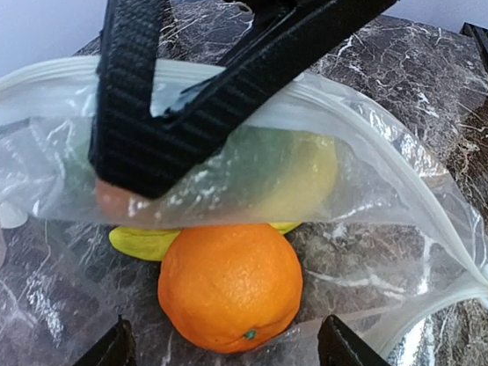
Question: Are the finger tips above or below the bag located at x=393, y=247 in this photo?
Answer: Below.

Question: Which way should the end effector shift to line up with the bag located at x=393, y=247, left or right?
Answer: Right.

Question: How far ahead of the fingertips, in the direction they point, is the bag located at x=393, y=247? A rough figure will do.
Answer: Roughly 9 cm.

